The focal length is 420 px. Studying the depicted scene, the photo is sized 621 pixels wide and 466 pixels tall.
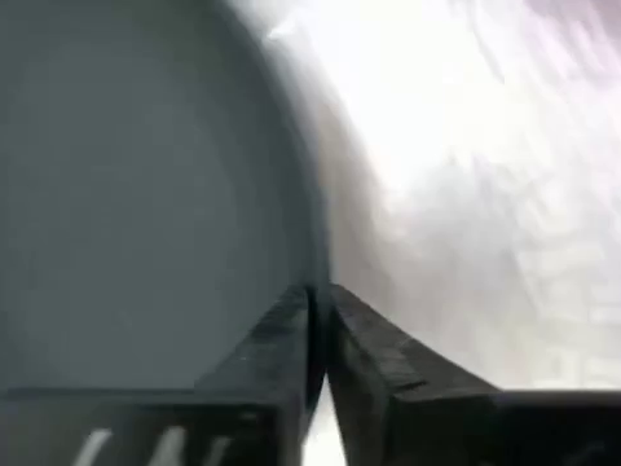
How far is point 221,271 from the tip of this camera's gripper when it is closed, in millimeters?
36

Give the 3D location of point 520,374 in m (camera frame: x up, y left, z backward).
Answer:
(-0.038, -0.056, -0.115)

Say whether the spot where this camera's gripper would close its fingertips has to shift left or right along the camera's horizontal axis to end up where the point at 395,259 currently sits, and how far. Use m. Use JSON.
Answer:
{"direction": "right", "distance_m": 0.022}

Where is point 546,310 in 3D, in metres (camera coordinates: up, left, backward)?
(-0.020, -0.062, -0.113)

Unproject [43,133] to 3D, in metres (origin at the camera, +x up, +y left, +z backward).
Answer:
(0.035, 0.094, -0.140)

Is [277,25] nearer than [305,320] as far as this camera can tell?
No

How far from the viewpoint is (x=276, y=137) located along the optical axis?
0.405 ft

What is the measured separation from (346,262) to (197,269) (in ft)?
0.15

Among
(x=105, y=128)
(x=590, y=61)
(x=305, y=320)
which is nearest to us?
(x=305, y=320)

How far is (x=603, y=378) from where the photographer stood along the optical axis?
11.0cm

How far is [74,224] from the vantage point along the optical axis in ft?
0.46

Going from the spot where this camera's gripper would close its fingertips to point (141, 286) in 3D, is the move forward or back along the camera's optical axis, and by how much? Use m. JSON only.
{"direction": "forward", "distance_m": 0.026}

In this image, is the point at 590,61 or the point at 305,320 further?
the point at 590,61

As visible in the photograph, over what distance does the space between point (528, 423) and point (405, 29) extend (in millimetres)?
112

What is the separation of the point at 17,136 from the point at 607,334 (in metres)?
0.19

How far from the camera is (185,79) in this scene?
0.423 ft

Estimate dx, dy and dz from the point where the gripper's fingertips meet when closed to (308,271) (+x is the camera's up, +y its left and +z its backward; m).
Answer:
(0.009, 0.003, -0.008)

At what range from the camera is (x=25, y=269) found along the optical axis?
147 mm

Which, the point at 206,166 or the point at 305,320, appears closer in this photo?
the point at 305,320

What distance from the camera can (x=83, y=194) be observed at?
0.14m

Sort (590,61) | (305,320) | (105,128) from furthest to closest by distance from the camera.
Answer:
(105,128), (590,61), (305,320)

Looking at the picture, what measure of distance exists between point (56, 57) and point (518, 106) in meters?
0.14

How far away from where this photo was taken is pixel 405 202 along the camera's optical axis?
0.12 metres

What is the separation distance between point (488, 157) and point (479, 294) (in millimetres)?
37

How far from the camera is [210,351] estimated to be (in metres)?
0.13

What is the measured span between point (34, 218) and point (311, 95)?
4.25 inches

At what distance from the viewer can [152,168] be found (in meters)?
0.13
